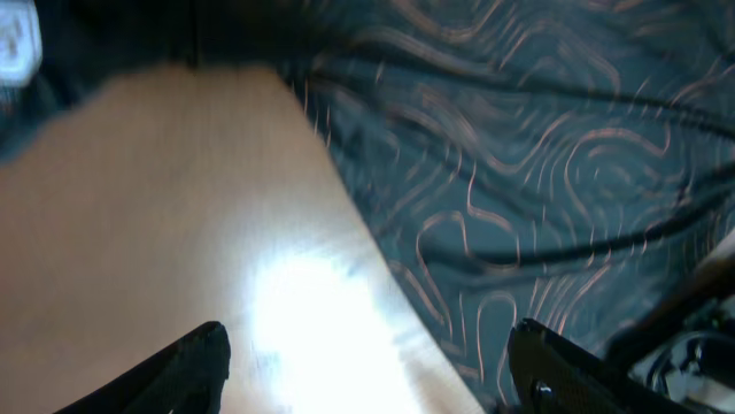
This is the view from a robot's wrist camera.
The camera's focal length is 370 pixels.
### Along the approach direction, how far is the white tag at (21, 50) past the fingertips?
Counting only the direction the gripper points, the white tag at (21, 50) is ahead of the jaw tips by 13 cm.

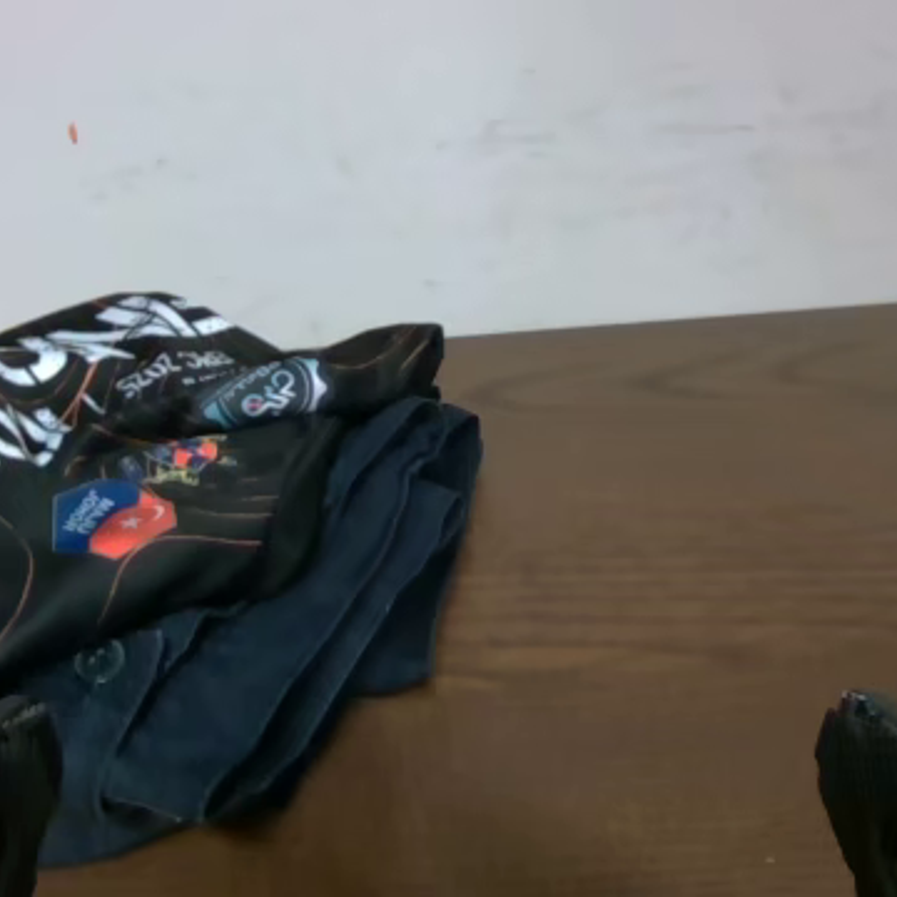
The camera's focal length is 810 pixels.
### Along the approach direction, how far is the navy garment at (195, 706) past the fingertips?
Counting only the direction the gripper points, the navy garment at (195, 706) is ahead of the jaw tips by 11 cm.

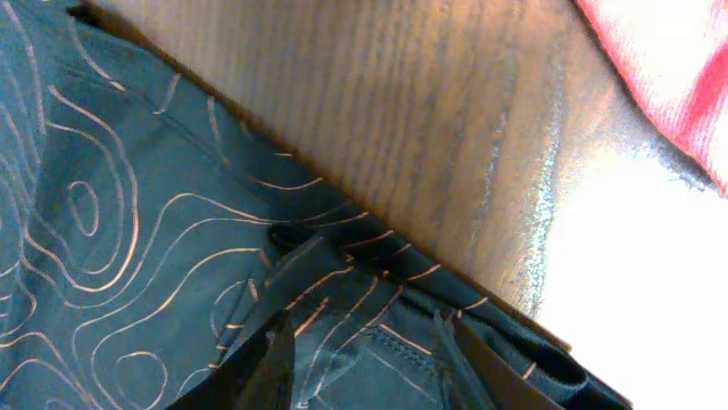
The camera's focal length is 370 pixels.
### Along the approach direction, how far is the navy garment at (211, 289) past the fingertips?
Counting only the direction the gripper points, the navy garment at (211, 289) is ahead of the jaw tips by 4 cm.

